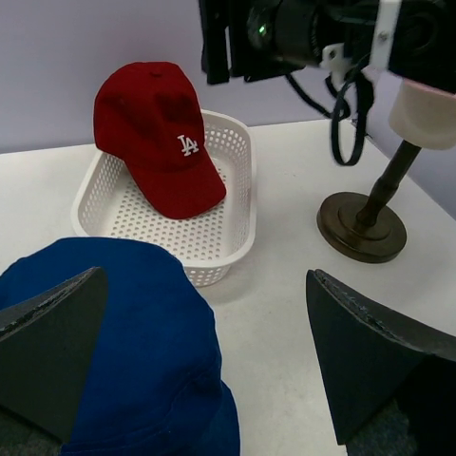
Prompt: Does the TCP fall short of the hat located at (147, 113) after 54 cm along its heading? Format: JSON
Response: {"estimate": false}

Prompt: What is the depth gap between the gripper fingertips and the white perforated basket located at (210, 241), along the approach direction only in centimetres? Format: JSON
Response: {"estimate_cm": 27.6}

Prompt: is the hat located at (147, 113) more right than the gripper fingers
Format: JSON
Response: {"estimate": false}

